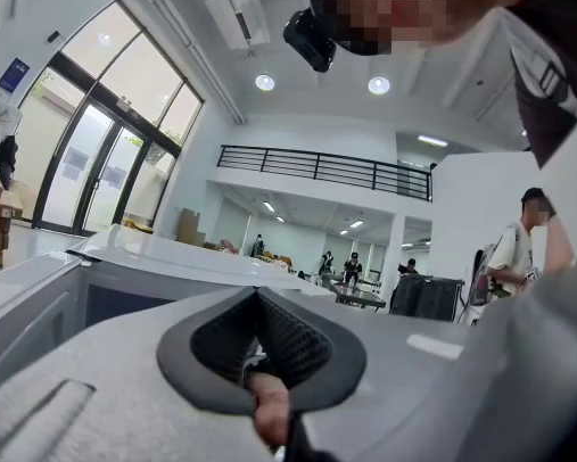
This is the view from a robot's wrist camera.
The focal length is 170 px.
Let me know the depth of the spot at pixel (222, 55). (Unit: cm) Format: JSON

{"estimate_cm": 285}

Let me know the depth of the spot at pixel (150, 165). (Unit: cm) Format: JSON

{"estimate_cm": 279}

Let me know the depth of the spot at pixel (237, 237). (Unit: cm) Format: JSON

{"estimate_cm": 583}

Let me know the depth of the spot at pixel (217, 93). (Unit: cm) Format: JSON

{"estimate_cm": 347}

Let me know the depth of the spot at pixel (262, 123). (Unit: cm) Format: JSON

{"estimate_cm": 437}

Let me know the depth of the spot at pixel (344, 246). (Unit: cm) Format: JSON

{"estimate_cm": 586}

